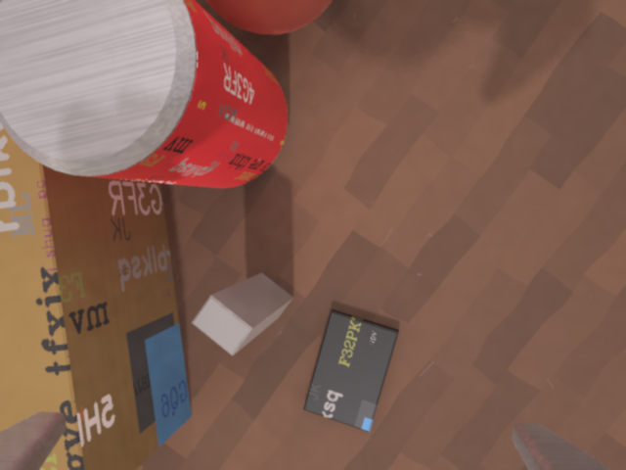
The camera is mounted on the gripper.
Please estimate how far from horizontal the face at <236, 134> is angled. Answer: 90°
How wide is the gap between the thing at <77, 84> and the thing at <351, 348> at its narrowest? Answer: 7.3cm
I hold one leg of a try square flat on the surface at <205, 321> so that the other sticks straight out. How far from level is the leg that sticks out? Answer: 90°
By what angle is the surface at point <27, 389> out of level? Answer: 0°
